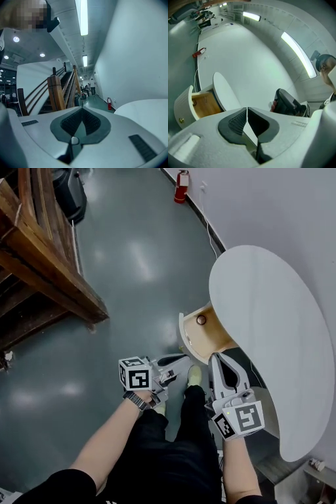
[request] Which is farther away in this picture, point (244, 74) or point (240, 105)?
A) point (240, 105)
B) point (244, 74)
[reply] B
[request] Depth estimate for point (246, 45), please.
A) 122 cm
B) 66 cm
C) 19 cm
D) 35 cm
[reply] A
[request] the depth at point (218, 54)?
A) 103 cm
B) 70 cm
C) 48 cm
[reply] A
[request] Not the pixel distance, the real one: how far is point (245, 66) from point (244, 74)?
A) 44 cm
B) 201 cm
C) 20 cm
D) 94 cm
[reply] C
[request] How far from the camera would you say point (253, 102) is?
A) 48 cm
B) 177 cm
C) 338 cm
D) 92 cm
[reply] D
